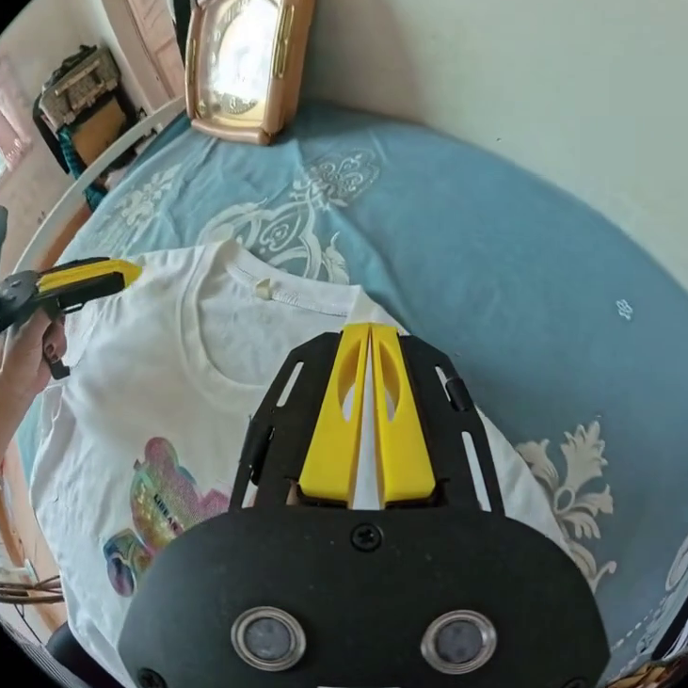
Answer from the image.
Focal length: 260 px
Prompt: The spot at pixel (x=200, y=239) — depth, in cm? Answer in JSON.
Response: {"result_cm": 35.1}

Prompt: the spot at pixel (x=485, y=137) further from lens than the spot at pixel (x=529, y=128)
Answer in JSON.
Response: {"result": true}

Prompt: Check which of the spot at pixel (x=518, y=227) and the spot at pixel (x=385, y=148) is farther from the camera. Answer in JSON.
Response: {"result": "spot at pixel (x=385, y=148)"}

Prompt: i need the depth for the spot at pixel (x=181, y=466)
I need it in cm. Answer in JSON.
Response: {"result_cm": 23.9}

